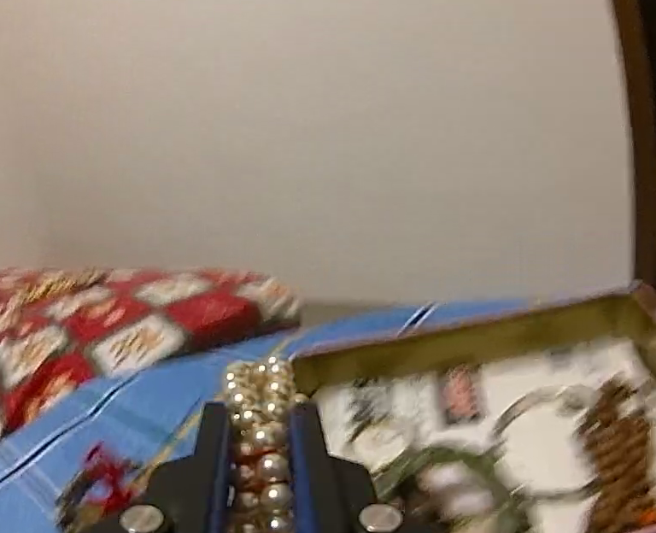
[request] Of the point at (270, 84) and the point at (475, 366), which one is farther from the camera?
[reply] The point at (270, 84)
[request] How much distance separates the camera from the point at (348, 206)?
[reply] 1.415 m
[request] Please compute the straight-line distance between the point at (522, 213) and the point at (270, 84).
[reply] 0.732 m
[request] Give an estimate of the distance between the point at (252, 394) and the point at (129, 457).
[reply] 0.200 m
[request] Next, the distance between the point at (475, 366) and the point at (348, 206).
[reply] 1.155 m
[request] closest to cam between the point at (522, 213) and the point at (252, 394)?
[reply] The point at (252, 394)
[request] Out of the point at (599, 202) and the point at (129, 457), which one is the farther away?
[reply] The point at (599, 202)
